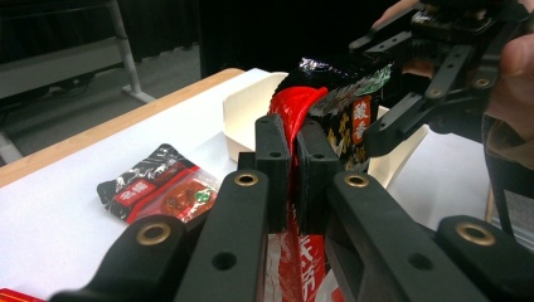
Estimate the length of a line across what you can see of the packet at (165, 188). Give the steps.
Actual size ≈ 11.4 cm
Edge pixels: (120, 218), (200, 167)
Apparent size = sqrt((200 - 120)^2 + (218 - 167)^2) = 95 px
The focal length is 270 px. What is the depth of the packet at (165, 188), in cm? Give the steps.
Distance from the camera = focal length * actual size / apparent size = 270 * 11.4 / 95 = 32.4 cm
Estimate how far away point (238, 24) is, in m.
1.43
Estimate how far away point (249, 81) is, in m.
0.62
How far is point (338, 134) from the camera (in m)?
0.14
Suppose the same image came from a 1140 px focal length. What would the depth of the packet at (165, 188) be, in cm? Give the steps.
Distance from the camera = focal length * actual size / apparent size = 1140 * 11.4 / 95 = 136.8 cm
